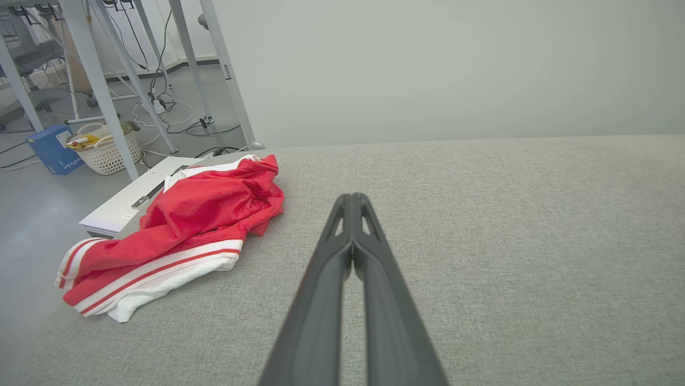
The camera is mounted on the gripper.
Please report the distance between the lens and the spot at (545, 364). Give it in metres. 0.180 m.
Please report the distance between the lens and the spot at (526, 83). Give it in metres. 0.576 m.
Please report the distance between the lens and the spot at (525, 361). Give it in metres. 0.183 m.
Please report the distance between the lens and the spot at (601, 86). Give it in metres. 0.564 m.
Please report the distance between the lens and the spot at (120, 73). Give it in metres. 2.440 m.
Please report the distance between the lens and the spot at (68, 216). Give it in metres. 0.967 m.
